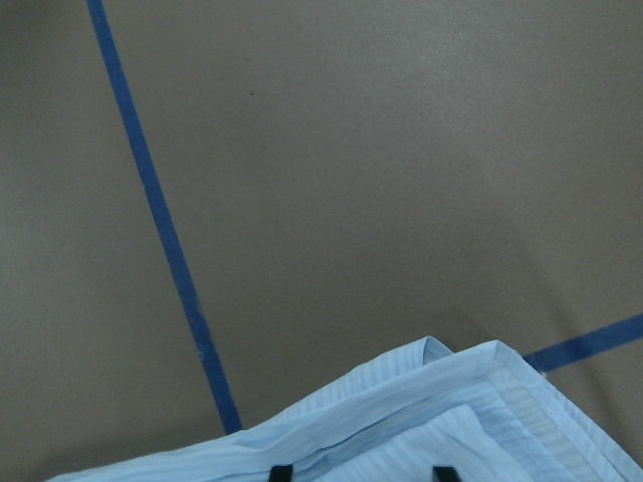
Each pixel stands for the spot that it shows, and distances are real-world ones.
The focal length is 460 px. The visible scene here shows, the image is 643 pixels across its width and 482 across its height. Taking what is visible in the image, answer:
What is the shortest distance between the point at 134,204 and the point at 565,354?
23.6 centimetres

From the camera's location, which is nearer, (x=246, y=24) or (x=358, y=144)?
(x=358, y=144)

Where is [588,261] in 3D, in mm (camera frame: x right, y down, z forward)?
(120, 10, 210)

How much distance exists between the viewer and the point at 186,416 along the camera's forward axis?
0.792ft

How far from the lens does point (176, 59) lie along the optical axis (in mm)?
274

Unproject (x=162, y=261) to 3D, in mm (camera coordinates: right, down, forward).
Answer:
(-89, 12, 257)

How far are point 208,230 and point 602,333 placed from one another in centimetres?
19.8

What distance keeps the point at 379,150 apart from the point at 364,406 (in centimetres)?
12.6

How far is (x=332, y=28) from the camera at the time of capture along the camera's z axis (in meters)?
0.255

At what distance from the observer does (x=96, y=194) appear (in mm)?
274

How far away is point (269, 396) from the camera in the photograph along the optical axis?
0.764 ft

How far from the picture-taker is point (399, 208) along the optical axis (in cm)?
23.3

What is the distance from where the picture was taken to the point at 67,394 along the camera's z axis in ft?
0.848

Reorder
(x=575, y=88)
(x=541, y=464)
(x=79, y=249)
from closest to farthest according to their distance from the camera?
(x=541, y=464), (x=575, y=88), (x=79, y=249)

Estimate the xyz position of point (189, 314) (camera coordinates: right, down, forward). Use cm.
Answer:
(-7.1, 4.0, 24.9)

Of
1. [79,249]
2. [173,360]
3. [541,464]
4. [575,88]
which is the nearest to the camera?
[541,464]

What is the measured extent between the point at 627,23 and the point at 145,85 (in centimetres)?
25.8

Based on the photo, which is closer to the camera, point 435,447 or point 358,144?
point 435,447

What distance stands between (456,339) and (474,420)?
3.5 cm

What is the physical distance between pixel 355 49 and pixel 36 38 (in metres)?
0.211

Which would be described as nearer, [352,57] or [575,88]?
[575,88]

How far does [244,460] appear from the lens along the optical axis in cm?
22.1

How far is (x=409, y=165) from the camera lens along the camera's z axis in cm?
23.5
